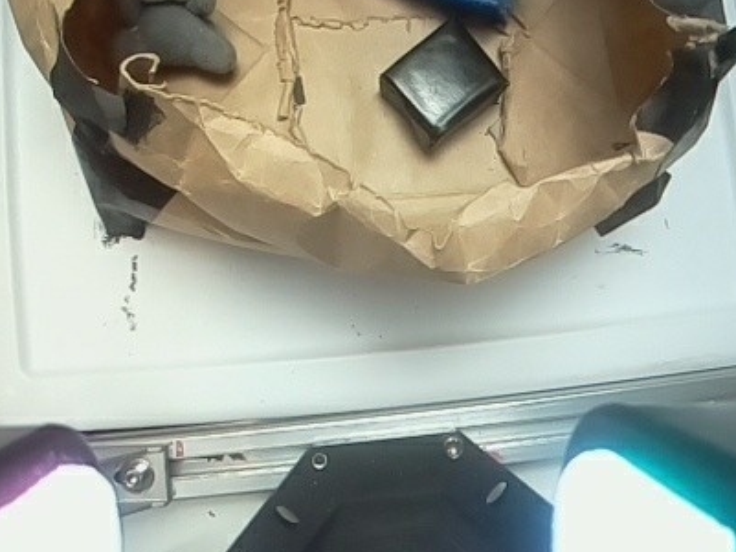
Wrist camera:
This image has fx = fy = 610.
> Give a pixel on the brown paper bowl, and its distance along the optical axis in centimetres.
(309, 178), 17.3 cm
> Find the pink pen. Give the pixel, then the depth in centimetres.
I'd need a view that shows the pink pen, and this one doesn't.
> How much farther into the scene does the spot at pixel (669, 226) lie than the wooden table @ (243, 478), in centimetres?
I can't spot any wooden table.
